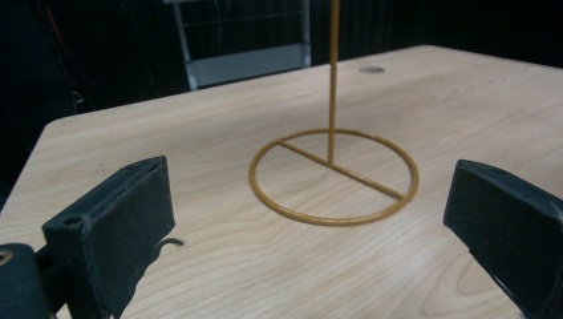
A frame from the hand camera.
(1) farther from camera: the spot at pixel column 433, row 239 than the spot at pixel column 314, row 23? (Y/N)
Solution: N.
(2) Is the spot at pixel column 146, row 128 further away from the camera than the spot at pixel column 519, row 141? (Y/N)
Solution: Y.
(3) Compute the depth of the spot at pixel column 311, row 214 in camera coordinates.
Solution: 23.1 cm.
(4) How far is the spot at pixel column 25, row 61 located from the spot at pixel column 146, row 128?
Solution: 101.1 cm.
